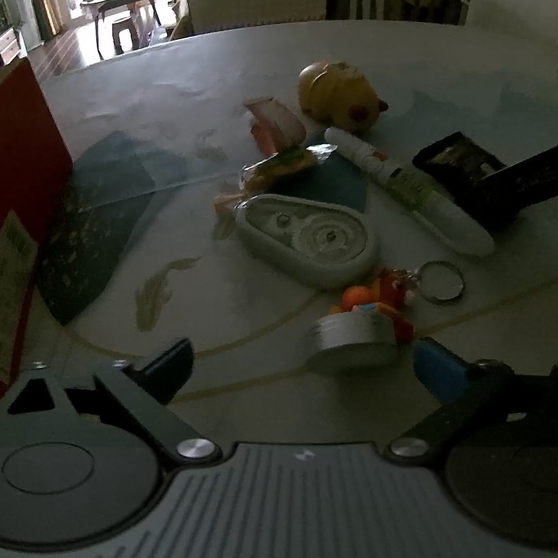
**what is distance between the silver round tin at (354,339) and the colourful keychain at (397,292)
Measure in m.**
0.049 m.

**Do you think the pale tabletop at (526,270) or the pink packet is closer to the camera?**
The pale tabletop.

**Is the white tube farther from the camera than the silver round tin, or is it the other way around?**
The white tube.

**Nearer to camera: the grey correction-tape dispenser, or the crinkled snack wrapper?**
The grey correction-tape dispenser.

